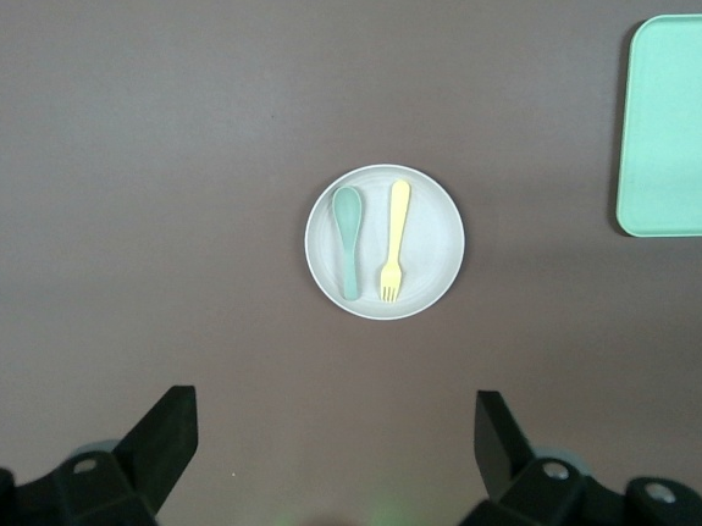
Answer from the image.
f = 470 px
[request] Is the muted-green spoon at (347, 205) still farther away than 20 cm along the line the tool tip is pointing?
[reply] yes
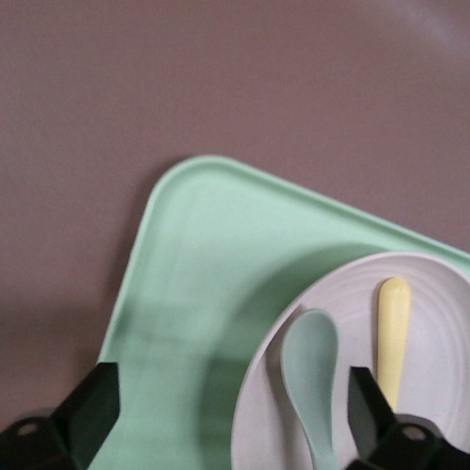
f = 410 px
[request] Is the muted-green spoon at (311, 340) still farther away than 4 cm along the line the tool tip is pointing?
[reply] yes
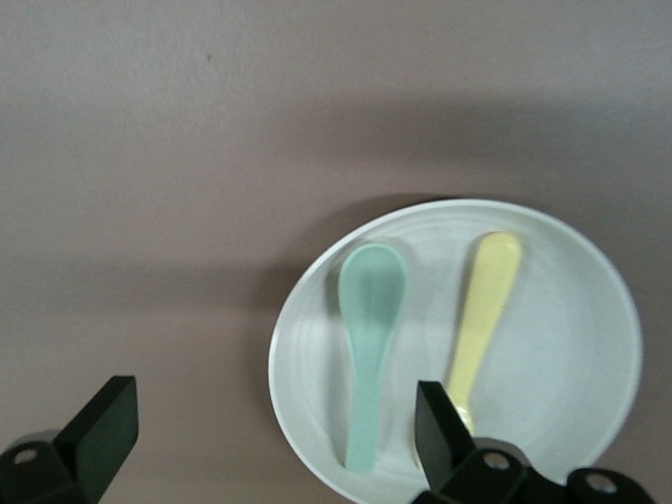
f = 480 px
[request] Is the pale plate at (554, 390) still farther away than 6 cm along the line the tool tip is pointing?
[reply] yes
